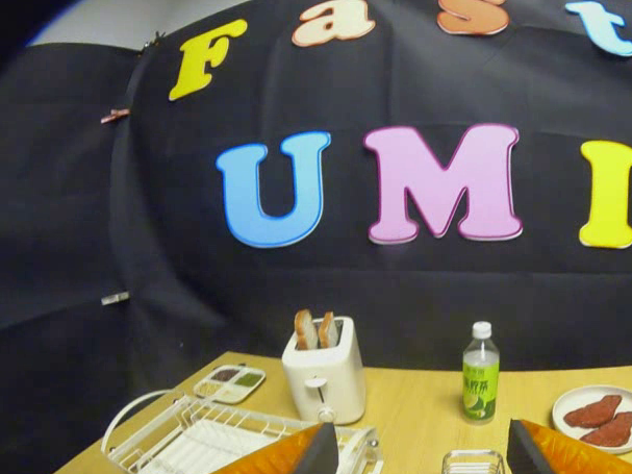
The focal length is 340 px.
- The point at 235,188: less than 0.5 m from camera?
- no
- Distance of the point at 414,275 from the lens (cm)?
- 75.2 cm
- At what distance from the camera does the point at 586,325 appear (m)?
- 0.607 m
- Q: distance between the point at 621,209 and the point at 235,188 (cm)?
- 97.1 cm
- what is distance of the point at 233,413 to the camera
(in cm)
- 50.3 cm
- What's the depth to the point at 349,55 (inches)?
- 30.5 in
